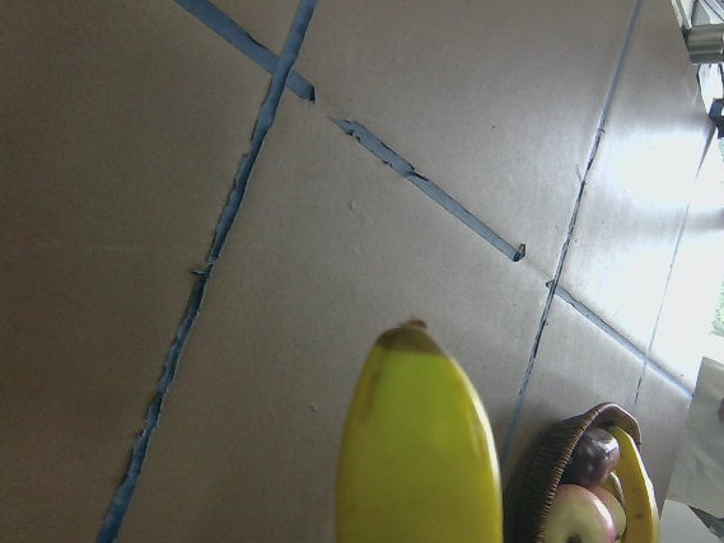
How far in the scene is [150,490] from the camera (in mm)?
290

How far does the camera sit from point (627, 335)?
0.807 metres

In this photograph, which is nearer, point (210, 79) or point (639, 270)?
point (210, 79)

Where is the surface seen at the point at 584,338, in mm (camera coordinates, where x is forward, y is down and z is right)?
(689, 79, 260)

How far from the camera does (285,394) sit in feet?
1.135

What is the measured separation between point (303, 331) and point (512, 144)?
0.256m

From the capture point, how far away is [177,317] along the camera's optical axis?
0.284m

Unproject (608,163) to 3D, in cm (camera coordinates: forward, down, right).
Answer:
(65.3, -12.0, 27.4)

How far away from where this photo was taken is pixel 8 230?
223 mm

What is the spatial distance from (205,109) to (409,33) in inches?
6.28

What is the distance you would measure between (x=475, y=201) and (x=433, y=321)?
0.100m

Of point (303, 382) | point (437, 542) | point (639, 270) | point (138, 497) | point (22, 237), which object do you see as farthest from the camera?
point (639, 270)

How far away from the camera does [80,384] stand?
0.255 metres

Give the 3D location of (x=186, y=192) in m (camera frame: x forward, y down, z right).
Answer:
(0.276, -0.037, -0.081)

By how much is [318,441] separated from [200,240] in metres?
0.160

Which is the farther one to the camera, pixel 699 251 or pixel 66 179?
pixel 699 251

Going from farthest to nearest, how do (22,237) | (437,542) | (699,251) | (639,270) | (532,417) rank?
(699,251), (639,270), (532,417), (22,237), (437,542)

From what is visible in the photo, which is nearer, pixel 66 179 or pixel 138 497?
pixel 66 179

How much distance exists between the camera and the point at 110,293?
10.13 inches

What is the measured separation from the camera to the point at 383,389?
17.4 cm

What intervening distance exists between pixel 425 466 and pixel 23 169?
182 mm

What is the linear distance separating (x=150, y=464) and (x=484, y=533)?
170mm

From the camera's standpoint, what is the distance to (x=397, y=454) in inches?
7.14
